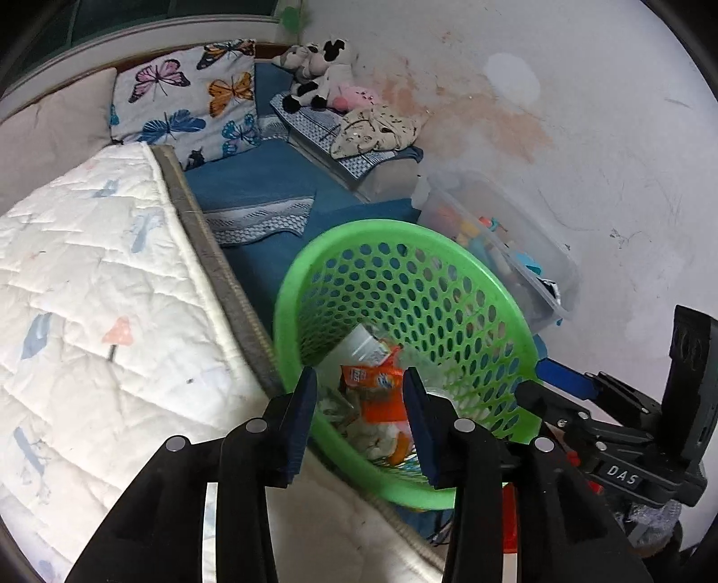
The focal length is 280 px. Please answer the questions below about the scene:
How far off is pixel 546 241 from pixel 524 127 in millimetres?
340

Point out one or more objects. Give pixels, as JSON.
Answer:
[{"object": "white quilted mattress", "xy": [89, 292]}]

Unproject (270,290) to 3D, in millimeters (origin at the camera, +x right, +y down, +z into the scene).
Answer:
(-182, -31, 556)

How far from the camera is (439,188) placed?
1.723 feet

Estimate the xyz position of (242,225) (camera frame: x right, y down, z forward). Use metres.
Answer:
(-0.297, -0.204, 0.644)

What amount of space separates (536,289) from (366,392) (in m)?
0.380

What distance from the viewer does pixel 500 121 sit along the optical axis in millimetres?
597

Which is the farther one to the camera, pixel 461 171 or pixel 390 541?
pixel 461 171

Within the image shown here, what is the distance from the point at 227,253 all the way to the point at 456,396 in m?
0.555

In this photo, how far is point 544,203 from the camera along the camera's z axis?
24.24 inches

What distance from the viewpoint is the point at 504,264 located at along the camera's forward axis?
19.24 inches

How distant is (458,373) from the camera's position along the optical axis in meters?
0.345

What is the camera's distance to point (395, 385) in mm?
301

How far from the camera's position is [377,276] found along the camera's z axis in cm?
32.4

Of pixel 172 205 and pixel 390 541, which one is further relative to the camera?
pixel 172 205

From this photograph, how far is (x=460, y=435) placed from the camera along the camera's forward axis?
72 millimetres

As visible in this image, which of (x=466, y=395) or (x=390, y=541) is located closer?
(x=390, y=541)

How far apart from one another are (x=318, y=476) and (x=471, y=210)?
0.844 m
